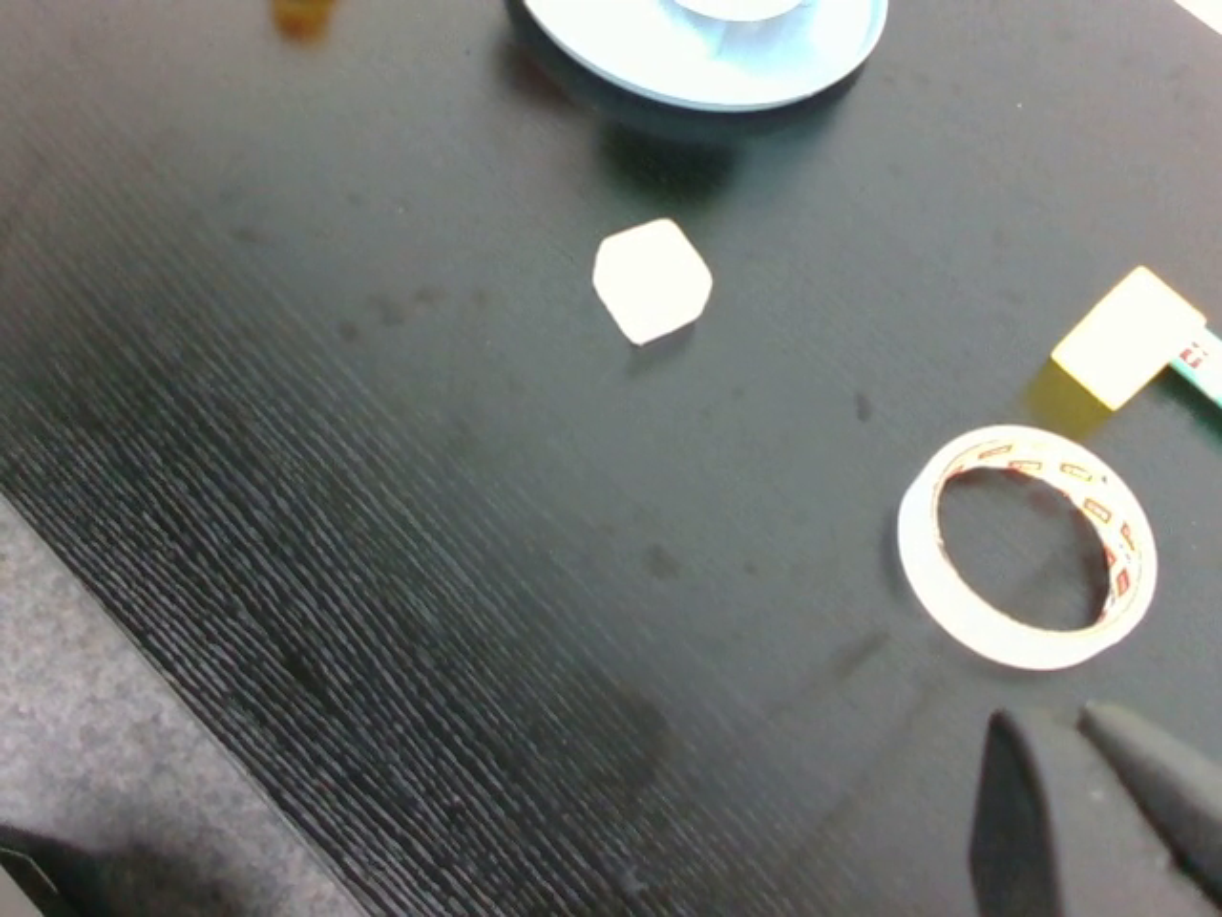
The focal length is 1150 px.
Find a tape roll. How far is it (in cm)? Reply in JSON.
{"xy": [1030, 547], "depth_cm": 45.0}
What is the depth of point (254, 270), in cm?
44.6
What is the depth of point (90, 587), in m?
0.380
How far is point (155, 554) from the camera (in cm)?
38.9
